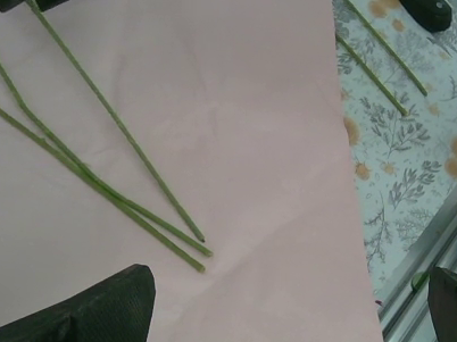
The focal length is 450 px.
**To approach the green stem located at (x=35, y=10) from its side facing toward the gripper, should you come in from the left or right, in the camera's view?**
right

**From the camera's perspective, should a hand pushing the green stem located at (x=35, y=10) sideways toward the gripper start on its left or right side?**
left

